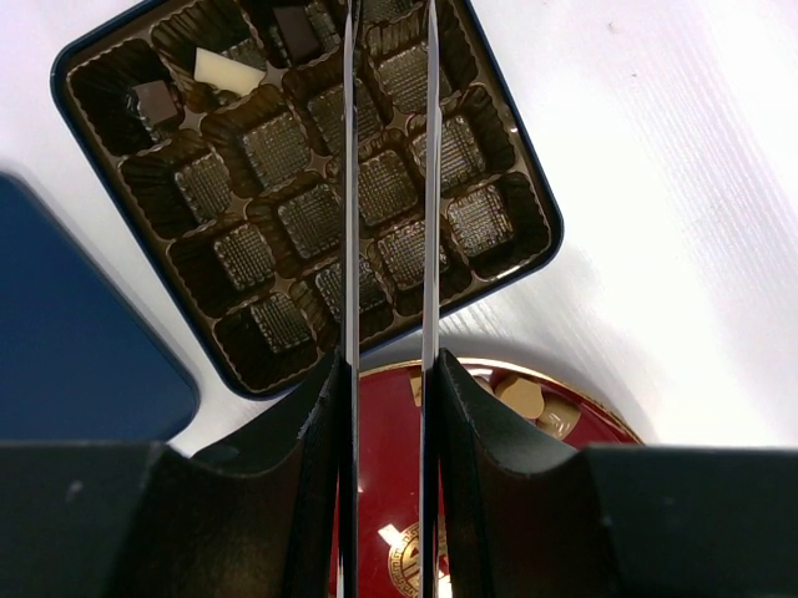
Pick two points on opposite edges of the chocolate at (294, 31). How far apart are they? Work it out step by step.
Actual span ≈ 1.6 cm
Opposite edges: (281, 38), (311, 24)
Span in the image = √((311 − 281)² + (38 − 24)²) = 33 px
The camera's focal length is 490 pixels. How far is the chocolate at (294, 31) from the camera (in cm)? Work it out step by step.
Depth = focal length × actual span ÷ span in the image = 490 × 1.6 ÷ 33 = 23.8 cm
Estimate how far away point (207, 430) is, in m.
0.31
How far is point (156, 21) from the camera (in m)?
0.21
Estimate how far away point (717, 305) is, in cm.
29.7
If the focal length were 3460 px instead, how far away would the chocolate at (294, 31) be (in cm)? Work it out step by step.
Depth = focal length × actual span ÷ span in the image = 3460 × 1.6 ÷ 33 = 167.8 cm
